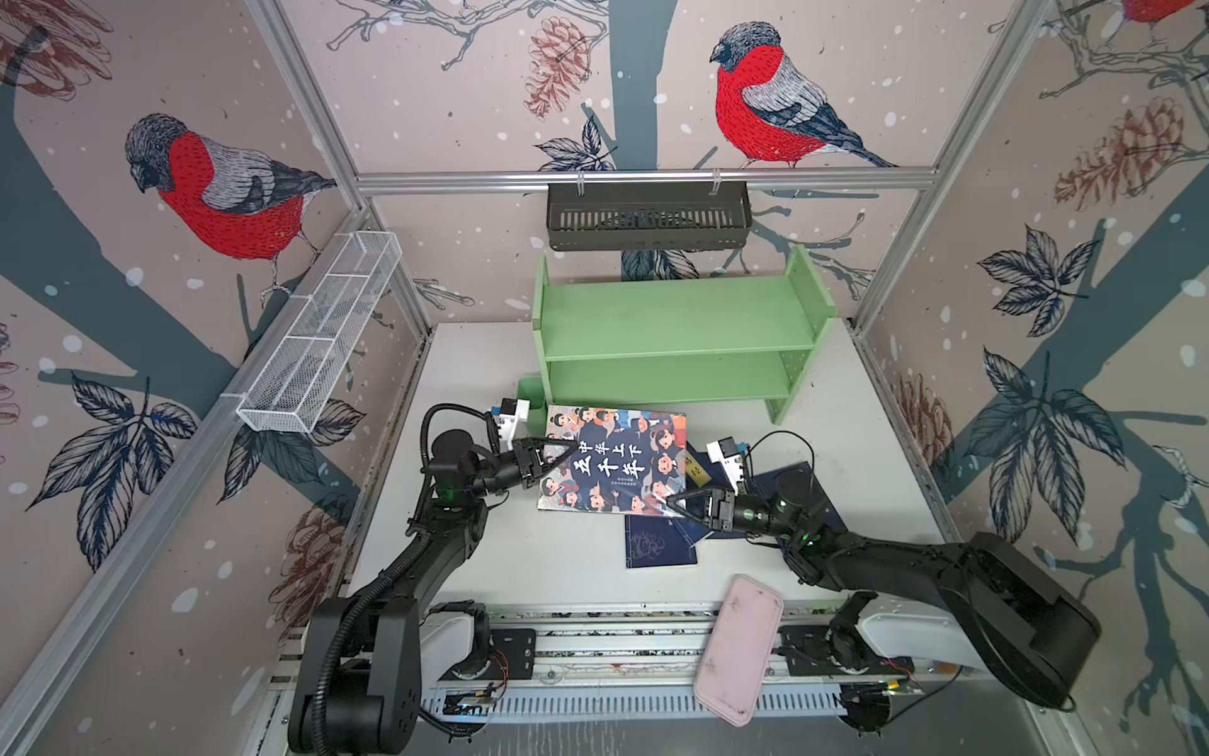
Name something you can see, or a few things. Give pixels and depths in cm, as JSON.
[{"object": "pink plastic tray", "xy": [738, 658], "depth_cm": 71.7}, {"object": "green wooden shelf", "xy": [684, 340], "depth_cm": 81.7}, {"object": "black hanging basket", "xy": [582, 217], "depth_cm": 95.0}, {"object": "white wire mesh basket", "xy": [294, 385], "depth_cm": 71.5}, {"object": "aluminium base rail", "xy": [594, 661], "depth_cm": 74.6}]
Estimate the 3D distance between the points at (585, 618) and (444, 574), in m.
0.343
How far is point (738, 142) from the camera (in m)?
0.921
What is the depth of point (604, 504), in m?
0.722
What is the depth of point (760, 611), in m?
0.762
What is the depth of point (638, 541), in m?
0.858
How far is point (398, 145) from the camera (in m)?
0.901
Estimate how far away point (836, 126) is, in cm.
89.0
